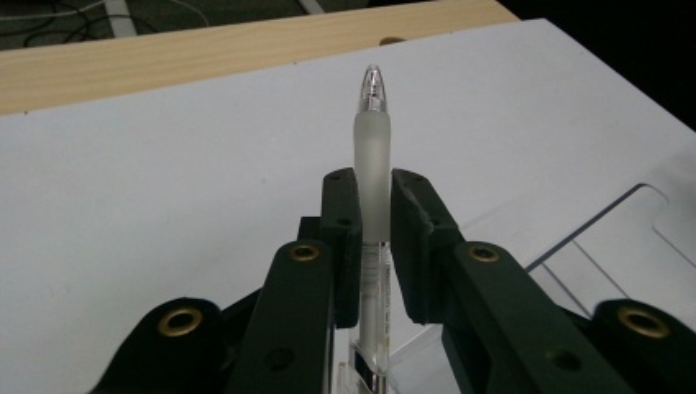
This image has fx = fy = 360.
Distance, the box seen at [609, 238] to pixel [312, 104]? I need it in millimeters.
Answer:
262 millimeters
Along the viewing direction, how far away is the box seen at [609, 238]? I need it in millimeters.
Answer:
283 millimeters
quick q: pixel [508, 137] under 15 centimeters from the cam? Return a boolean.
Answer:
false
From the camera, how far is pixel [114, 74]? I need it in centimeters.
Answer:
29.6 centimeters
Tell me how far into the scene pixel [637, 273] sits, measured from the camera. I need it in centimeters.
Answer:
26.9 centimeters
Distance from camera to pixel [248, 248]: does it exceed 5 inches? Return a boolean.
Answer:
true
